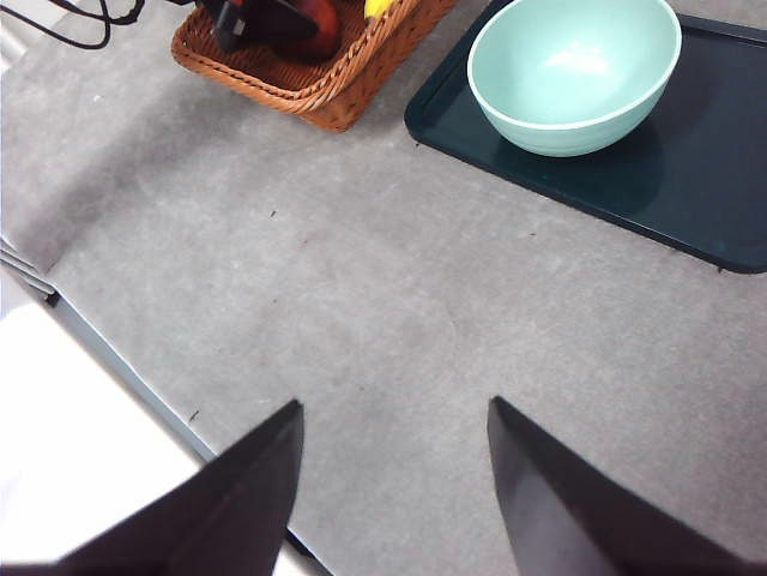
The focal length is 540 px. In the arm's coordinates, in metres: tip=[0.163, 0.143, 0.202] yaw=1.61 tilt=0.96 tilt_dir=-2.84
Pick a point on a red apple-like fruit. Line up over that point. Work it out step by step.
Red apple-like fruit: pixel (318, 48)
Spot straight below the gripper: (519, 524)
Offset right in the picture ~ -0.116 m
Offset up in the picture ~ 0.358 m
Picture right, in the arm's axes = (cos(yaw), sin(yaw)) = (cos(1.61), sin(1.61)) = (-0.039, 0.999)
Picture up, in the arm's axes = (-sin(yaw), cos(yaw)) = (-0.999, -0.039)
Move = offset right * picture right + offset up * picture up = -0.116 * (-0.039, 0.999) + 0.358 * (-0.999, -0.039) = (-0.353, -0.130) m
New position = tip + move = (0.163, 0.143) + (-0.353, -0.130) = (-0.190, 0.013) m
Distance to move = sqrt((-0.353)**2 + (-0.130)**2) = 0.376 m
Lined up before the move (within 0.02 m)? 0.376 >= 0.02, so no
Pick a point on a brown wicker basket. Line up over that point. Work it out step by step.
Brown wicker basket: pixel (331, 93)
Spot straight below the gripper: (519, 524)
Offset right in the picture ~ -0.087 m
Offset up in the picture ~ 0.265 m
Picture right, in the arm's axes = (cos(yaw), sin(yaw)) = (cos(1.61), sin(1.61)) = (-0.039, 0.999)
Picture up, in the arm's axes = (-sin(yaw), cos(yaw)) = (-0.999, -0.039)
Move = offset right * picture right + offset up * picture up = -0.087 * (-0.039, 0.999) + 0.265 * (-0.999, -0.039) = (-0.261, -0.097) m
New position = tip + move = (0.163, 0.143) + (-0.261, -0.097) = (-0.098, 0.046) m
Distance to move = sqrt((-0.261)**2 + (-0.097)**2) = 0.278 m
Lined up before the move (within 0.02 m)? 0.278 >= 0.02, so no
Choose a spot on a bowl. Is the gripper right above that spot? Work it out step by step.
Bowl: pixel (568, 72)
Spot straight below the gripper: (519, 524)
Offset right in the picture ~ 0.068 m
Offset up in the picture ~ 0.280 m
Picture right, in the arm's axes = (cos(yaw), sin(yaw)) = (cos(1.61), sin(1.61)) = (-0.039, 0.999)
Picture up, in the arm's axes = (-sin(yaw), cos(yaw)) = (-0.999, -0.039)
Move = offset right * picture right + offset up * picture up = 0.068 * (-0.039, 0.999) + 0.280 * (-0.999, -0.039) = (-0.282, 0.057) m
New position = tip + move = (0.163, 0.143) + (-0.282, 0.057) = (-0.119, 0.200) m
Distance to move = sqrt((-0.282)**2 + 0.057**2) = 0.288 m
Lined up (within 0.02 m)? 0.288 >= 0.02, so no
